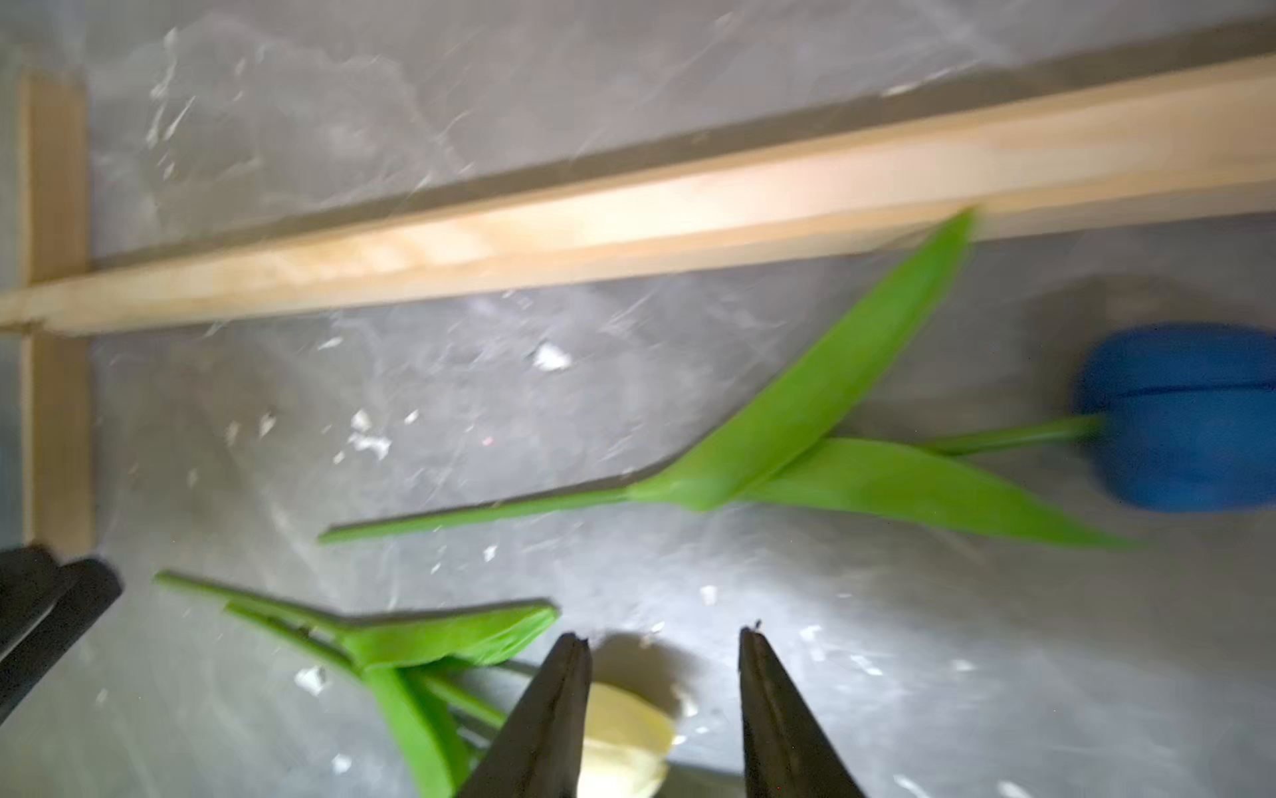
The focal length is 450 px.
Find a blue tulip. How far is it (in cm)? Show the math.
Pixel: (1180, 384)
Opposite edges: (1175, 323), (1175, 511)
Size in the image = 511 - 323 = 188 px
True size ~ 3.8 cm
Depth = focal length * true size / size in the image = 450 * 3.8 / 188 = 9.1 cm
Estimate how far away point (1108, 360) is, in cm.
10.4
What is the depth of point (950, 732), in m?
0.123
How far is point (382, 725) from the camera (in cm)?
19.9
